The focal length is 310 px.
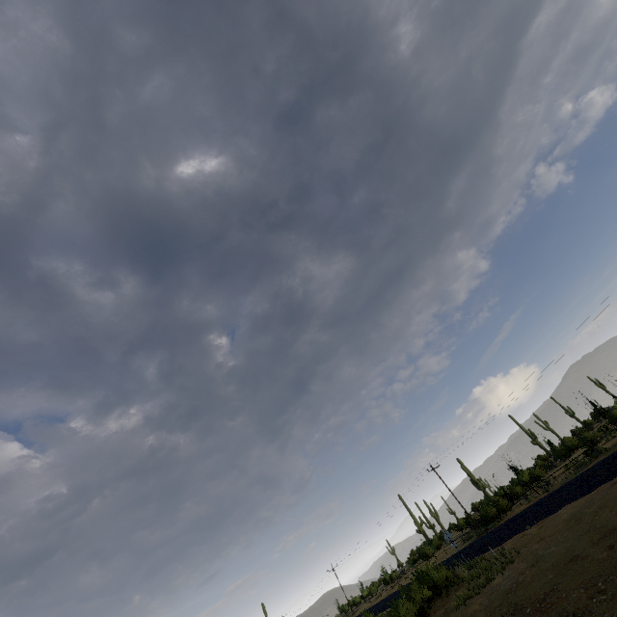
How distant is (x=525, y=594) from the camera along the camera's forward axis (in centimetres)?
1258

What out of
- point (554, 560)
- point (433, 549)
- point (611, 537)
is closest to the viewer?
point (611, 537)

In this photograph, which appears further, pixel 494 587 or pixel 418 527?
pixel 418 527

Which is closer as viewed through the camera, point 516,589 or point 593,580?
point 593,580

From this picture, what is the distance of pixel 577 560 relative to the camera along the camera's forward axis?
11.8 meters

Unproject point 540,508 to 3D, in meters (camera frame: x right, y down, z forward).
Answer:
(17.81, 15.37, 23.70)

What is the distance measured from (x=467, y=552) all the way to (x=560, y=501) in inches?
537

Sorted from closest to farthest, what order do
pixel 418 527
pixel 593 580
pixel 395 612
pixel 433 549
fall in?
pixel 593 580, pixel 395 612, pixel 433 549, pixel 418 527

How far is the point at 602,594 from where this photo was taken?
8922mm

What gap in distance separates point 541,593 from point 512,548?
9649 mm

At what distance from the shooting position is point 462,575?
2044 centimetres

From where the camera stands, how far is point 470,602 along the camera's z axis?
16.3m

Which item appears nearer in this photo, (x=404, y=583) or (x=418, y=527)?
(x=404, y=583)

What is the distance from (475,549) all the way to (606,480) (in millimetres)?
16200

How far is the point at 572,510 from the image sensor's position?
690 inches

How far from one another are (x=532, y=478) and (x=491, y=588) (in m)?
28.5

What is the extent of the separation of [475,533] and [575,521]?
82.7ft

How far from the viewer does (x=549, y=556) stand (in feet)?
46.3

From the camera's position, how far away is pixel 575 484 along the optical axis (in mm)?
22703

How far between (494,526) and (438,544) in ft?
88.2

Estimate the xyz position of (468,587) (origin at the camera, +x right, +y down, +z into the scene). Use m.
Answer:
(9.25, 16.19, 17.89)

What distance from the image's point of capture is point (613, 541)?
36.7 feet

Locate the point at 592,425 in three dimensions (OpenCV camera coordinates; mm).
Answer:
(46735, 19281, 50781)
